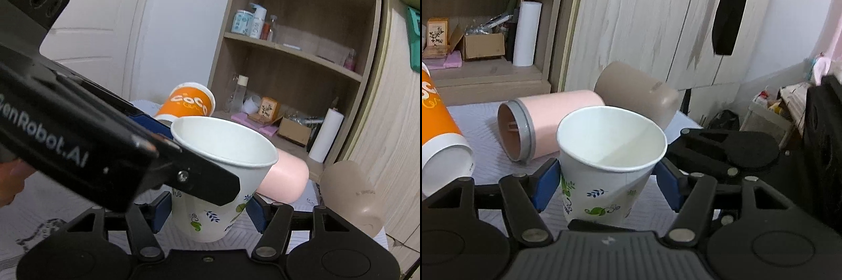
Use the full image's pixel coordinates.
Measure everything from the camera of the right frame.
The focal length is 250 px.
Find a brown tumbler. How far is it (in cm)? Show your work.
Pixel: (637, 96)
Opposite edges: (599, 76), (675, 112)
Span in the image = sqrt((675 - 599)^2 + (112 - 76)^2) = 84 px
Physical span ≈ 11.9 cm
Distance = focal length * physical span / span in the image = 250 * 11.9 / 84 = 35.4 cm
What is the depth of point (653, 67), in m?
0.788
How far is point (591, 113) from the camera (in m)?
0.156
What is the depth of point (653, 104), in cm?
31.4
